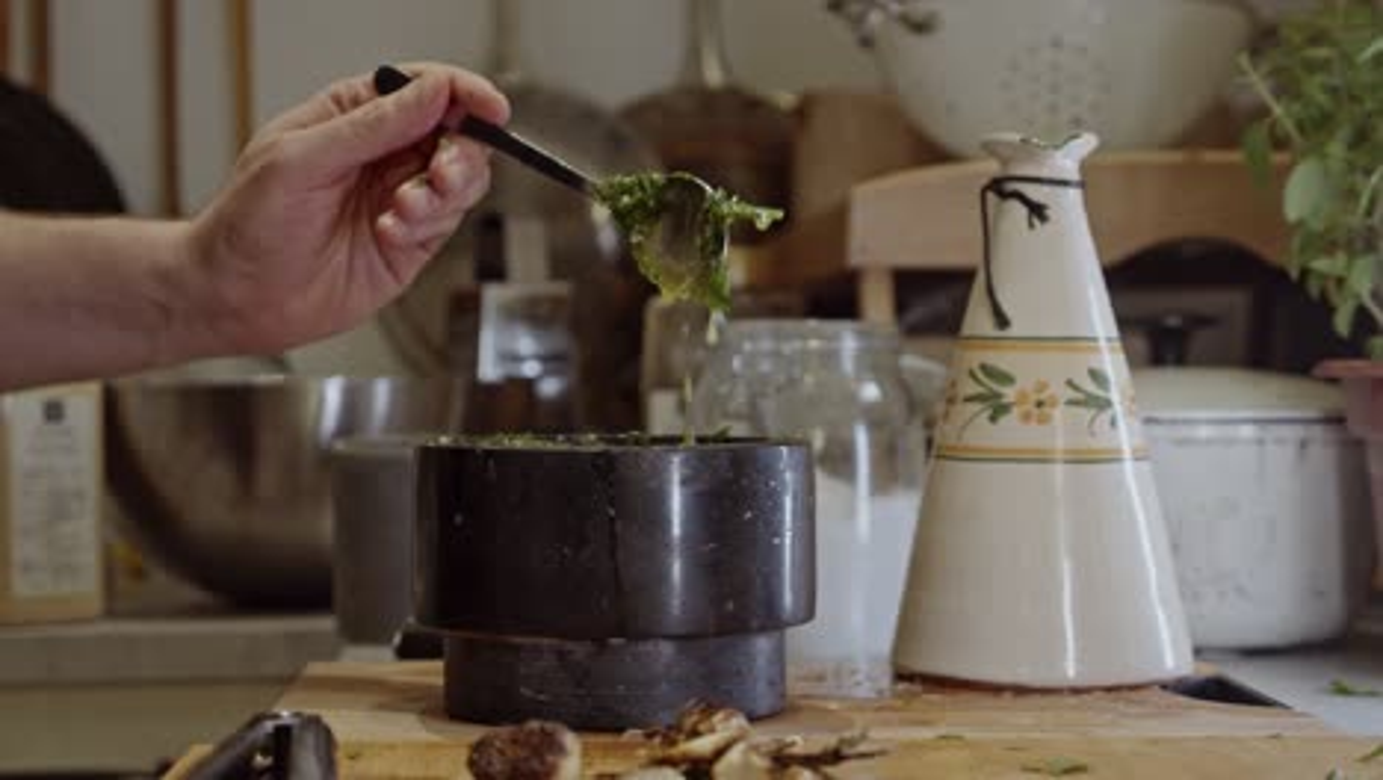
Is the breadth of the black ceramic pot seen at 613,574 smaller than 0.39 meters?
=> yes
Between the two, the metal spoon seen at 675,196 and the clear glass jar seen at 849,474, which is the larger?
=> The clear glass jar, at its longest.
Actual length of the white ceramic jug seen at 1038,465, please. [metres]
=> Looks like 0.25 meters.
